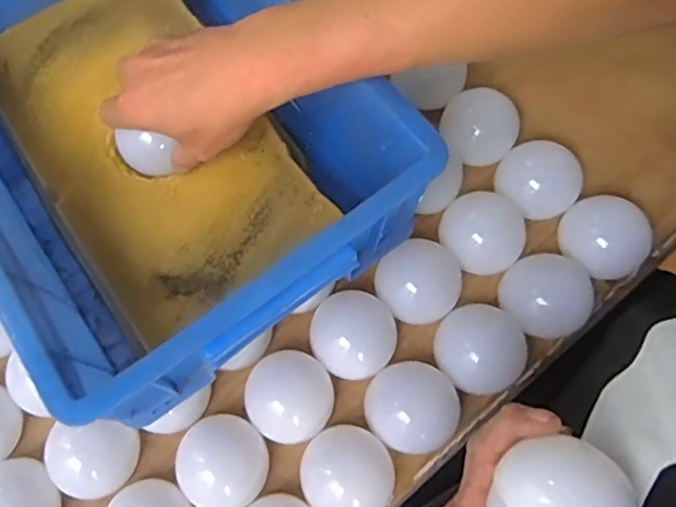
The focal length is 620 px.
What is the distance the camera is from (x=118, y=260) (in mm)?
419

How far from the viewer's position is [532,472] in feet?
1.074

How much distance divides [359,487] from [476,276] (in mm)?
184

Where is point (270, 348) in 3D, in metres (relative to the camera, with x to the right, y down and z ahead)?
(-0.053, 0.072, 0.483)

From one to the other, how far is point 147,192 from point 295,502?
0.808ft

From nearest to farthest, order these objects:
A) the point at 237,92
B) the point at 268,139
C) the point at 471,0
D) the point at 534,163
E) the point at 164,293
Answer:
the point at 471,0
the point at 237,92
the point at 164,293
the point at 268,139
the point at 534,163

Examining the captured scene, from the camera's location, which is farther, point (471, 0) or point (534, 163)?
point (534, 163)

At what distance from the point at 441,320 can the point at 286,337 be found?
12.0cm

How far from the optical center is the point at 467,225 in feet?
1.650

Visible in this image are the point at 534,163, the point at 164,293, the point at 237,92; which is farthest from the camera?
the point at 534,163

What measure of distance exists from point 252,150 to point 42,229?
0.177m

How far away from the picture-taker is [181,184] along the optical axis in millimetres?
449

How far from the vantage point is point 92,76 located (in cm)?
46.3

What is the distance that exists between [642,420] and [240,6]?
0.390 metres

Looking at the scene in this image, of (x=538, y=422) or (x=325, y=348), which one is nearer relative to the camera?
(x=538, y=422)

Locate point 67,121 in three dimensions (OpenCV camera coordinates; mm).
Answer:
(-207, -101, 452)

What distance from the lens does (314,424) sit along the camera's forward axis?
465 millimetres

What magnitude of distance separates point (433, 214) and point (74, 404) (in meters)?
0.320

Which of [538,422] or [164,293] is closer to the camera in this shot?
[538,422]

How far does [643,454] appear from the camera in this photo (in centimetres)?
33.7

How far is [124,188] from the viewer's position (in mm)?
443

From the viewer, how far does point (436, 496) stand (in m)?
0.496

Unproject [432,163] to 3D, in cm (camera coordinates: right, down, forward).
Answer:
(5.3, -5.3, 36.1)
